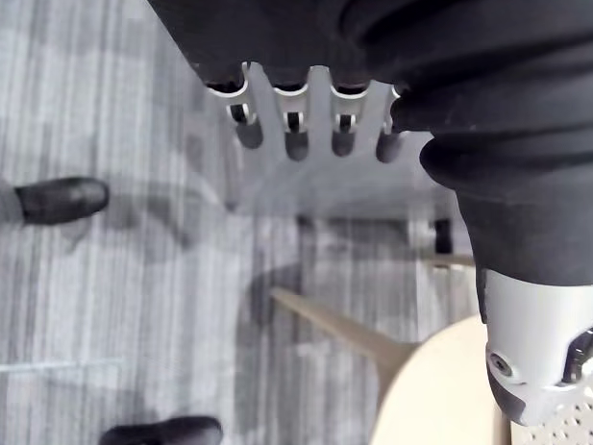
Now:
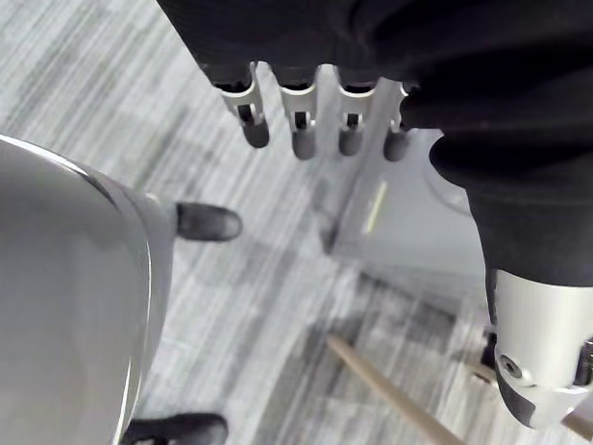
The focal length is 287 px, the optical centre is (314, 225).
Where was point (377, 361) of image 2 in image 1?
[332, 292]
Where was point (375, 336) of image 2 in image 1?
[321, 271]
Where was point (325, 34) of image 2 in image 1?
on the gripper
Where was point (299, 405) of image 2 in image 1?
[268, 364]
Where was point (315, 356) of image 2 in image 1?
[266, 313]
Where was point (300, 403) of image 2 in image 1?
[268, 362]
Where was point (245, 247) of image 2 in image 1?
[138, 239]
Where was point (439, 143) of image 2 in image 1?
on the gripper
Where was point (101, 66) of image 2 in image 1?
out of view
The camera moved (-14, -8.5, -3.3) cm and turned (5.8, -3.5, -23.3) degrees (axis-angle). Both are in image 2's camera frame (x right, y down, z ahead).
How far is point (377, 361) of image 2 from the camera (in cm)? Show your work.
Same point in image 1: (332, 292)
Lens distortion: small
Without the rotation = (332, 292) rotated by (-5.8, 3.5, 23.3) degrees = (315, 328)
Parallax in x = 315 − 377 = -62 px
Pixels from centre = 315 − 314 = 1 px
Depth = (focal length × move right − pixels from centre × move ahead) ÷ parallax = (287 × (-14) − 1 × (-3.3)) ÷ (-62) = (-4018 − (-3.3)) ÷ (-62) = -4014.7 ÷ (-62) = 64.8 cm
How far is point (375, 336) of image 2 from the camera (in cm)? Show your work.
Same point in image 1: (321, 271)
Lens distortion: small
Without the rotation = (321, 271) rotated by (-5.8, 3.5, 23.3) degrees = (313, 303)
Parallax in x = 313 − 375 = -62 px
Pixels from centre = 313 − 314 = -1 px
Depth = (focal length × move right − pixels from centre × move ahead) ÷ parallax = (287 × (-14) − (-1) × (-3.3)) ÷ (-62) = (-4018 − 3.3) ÷ (-62) = -4021.3 ÷ (-62) = 64.9 cm
